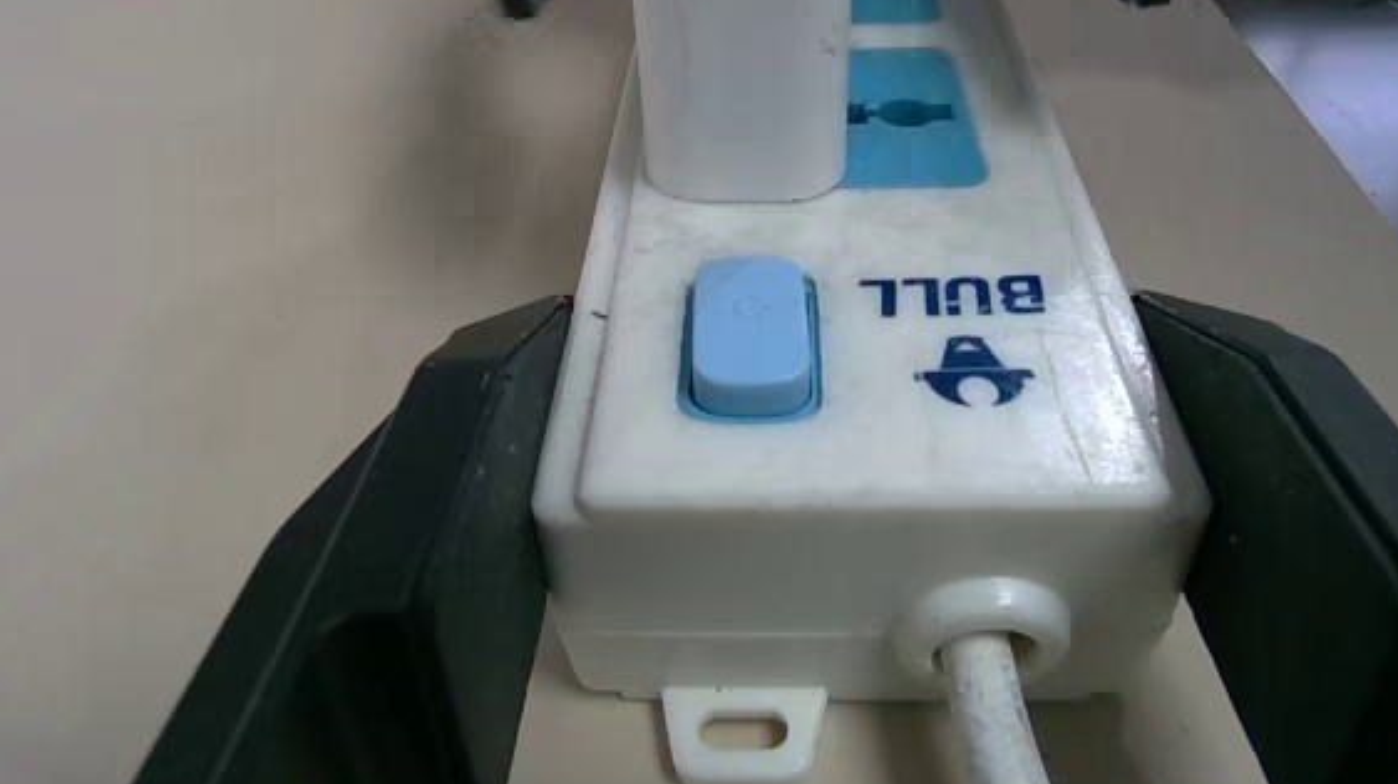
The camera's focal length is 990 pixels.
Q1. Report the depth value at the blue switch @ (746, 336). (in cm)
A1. Seen from the camera, the blue switch @ (746, 336) lies at a depth of 8.9 centimetres.

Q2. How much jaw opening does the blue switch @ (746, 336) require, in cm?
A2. Measured across, the blue switch @ (746, 336) comes to 1.2 centimetres.

